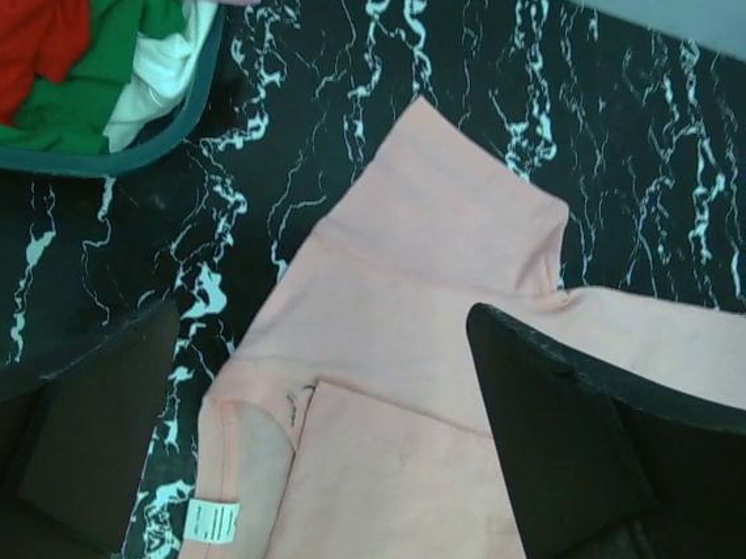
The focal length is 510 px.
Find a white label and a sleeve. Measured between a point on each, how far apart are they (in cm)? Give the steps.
White label: pixel (212, 520), depth ≈ 33.6 cm
Sleeve: pixel (443, 216), depth ≈ 45.0 cm
Difference in the image plane ≈ 27.5 cm
Depth difference = 45.0 - 33.6 = 11.4 cm
Distance = √(difference in the image plane² + depth difference²) = √(27.5² + 11.4²) = 29.8 cm
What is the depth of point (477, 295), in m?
0.436
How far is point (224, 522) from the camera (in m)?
0.338
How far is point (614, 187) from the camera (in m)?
0.511
